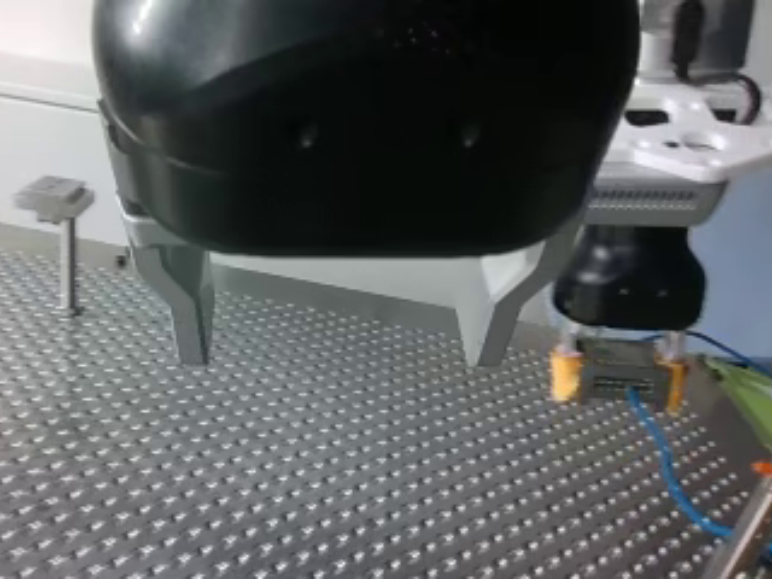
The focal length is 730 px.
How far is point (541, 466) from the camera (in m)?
0.499
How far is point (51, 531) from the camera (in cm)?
38.4
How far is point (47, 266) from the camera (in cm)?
67.7
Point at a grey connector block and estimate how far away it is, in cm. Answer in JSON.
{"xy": [59, 199], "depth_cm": 50.6}
